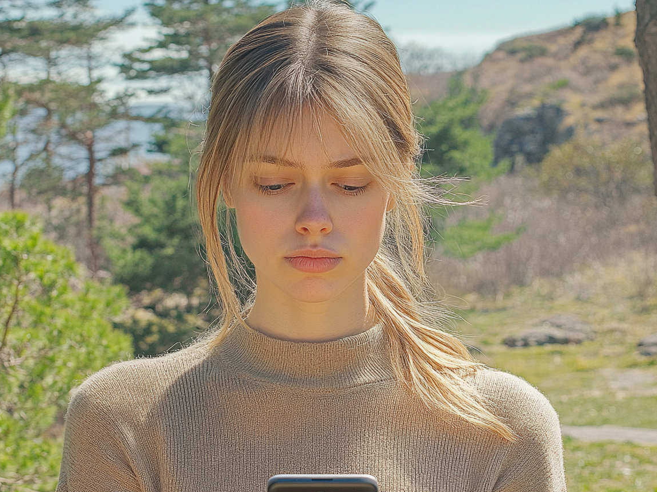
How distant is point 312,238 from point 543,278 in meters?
17.4

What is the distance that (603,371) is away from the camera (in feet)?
37.4

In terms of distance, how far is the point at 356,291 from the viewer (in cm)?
125

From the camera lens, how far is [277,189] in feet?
3.61

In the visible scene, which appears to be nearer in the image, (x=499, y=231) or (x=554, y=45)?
(x=499, y=231)

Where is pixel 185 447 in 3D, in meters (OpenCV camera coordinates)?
(-0.22, 0.31, 1.15)

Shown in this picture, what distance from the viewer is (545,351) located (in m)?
13.0

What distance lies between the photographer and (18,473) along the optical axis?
3.41 m

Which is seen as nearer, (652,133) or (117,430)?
(117,430)

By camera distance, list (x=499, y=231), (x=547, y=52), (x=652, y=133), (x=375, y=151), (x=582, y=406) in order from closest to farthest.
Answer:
(x=375, y=151), (x=652, y=133), (x=582, y=406), (x=499, y=231), (x=547, y=52)

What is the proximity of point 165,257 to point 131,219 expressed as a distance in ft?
31.0

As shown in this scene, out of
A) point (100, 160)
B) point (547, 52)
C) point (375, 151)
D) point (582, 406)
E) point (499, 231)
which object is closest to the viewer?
point (375, 151)

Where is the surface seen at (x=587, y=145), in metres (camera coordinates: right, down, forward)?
(7.58, -2.95, 21.94)

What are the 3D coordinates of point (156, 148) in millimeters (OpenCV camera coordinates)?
(-2952, -1671, 12678)

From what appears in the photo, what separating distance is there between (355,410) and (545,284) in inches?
662

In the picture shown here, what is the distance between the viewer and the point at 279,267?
1107 millimetres

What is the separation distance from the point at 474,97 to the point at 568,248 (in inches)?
172

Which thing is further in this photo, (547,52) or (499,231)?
(547,52)

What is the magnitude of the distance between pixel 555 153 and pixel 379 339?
73.5 feet

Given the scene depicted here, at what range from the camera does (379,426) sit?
1.18 metres

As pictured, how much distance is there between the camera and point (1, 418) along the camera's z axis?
10.8 ft

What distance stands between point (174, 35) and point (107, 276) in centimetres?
437

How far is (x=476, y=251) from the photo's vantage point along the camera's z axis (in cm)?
1312
